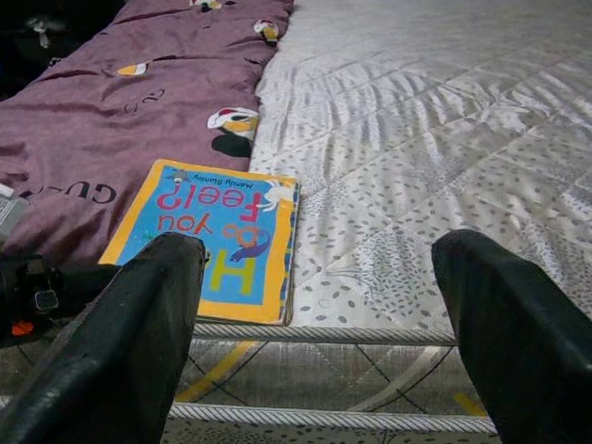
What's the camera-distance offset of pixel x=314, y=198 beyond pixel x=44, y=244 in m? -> 0.116
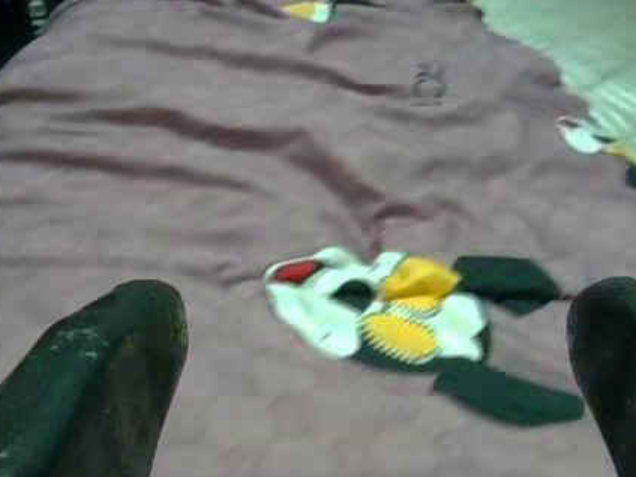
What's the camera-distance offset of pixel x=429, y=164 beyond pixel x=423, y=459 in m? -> 0.198
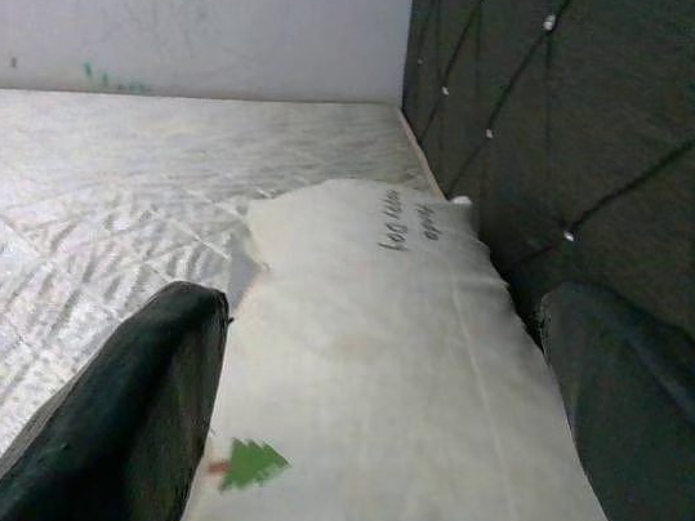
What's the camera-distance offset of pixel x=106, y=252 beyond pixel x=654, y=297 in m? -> 0.372
